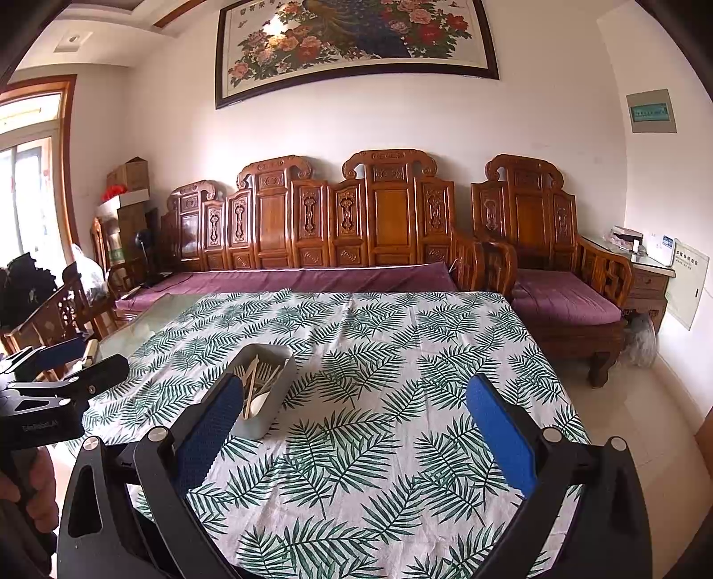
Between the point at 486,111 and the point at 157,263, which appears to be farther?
the point at 157,263

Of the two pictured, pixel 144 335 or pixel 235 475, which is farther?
pixel 144 335

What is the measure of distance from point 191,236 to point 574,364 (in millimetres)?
2560

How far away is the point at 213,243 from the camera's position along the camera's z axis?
5.493 ft

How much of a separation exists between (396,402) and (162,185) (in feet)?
7.54

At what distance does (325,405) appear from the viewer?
18.46 inches

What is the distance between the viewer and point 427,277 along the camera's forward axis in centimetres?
127.3

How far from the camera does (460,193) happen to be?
1.39 metres

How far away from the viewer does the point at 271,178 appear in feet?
4.94

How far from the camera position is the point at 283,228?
5.135 ft

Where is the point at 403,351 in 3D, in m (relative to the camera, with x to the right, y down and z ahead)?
(0.108, 0.113, 0.601)

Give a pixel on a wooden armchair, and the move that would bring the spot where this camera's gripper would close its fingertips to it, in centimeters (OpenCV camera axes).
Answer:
(548, 263), offset (111.9, -25.2, 116.2)

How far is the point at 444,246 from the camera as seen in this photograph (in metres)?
1.42

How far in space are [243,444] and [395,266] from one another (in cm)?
120.9

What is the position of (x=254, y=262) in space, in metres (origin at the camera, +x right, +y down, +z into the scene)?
(-0.634, -0.244, 1.641)

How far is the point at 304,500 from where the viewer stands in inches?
11.62

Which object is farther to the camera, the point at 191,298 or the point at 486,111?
the point at 486,111

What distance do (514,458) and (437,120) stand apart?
1650 mm
